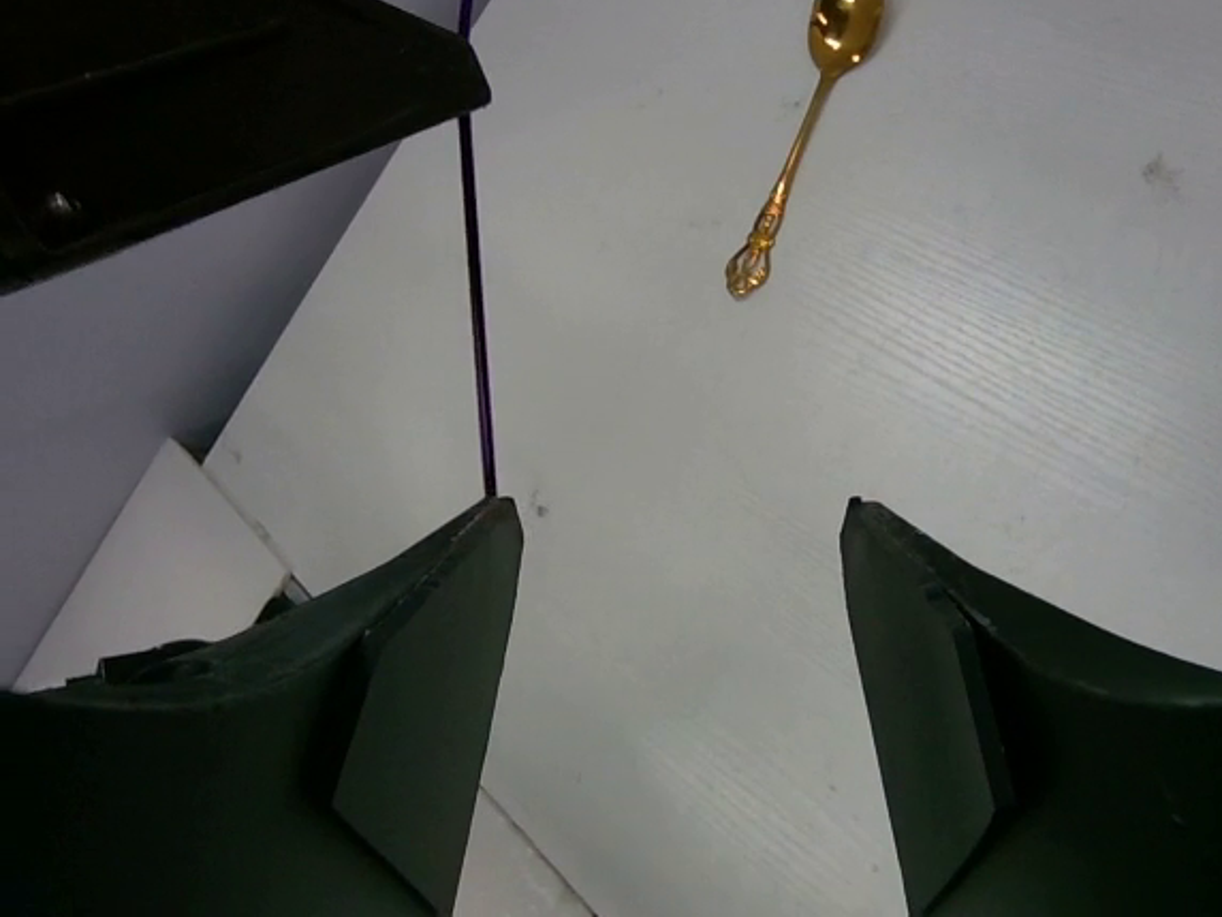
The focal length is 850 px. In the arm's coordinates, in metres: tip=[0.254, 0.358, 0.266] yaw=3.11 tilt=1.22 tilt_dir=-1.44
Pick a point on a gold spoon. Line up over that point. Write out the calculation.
Gold spoon: at (847, 9)
Spot straight below the gripper: (936, 621)
Error right in the picture ~ -0.010 m
Error up in the picture ~ 0.320 m
Picture right, in the arm's axes = (cos(yaw), sin(yaw)) = (cos(3.11), sin(3.11)) = (-1.000, 0.032)
Picture up, in the arm's axes = (-sin(yaw), cos(yaw)) = (-0.032, -1.000)
Move = error right * picture right + error up * picture up = -0.010 * (-1.000, 0.032) + 0.320 * (-0.032, -1.000) = (0.000, -0.320) m
New position = tip + move = (0.254, 0.358) + (0.000, -0.320) = (0.254, 0.038) m
Length of the move = sqrt(0.000**2 + (-0.320)**2) = 0.320 m
Lined up to begin with (within 0.02 m)? 0.320 >= 0.02, so no
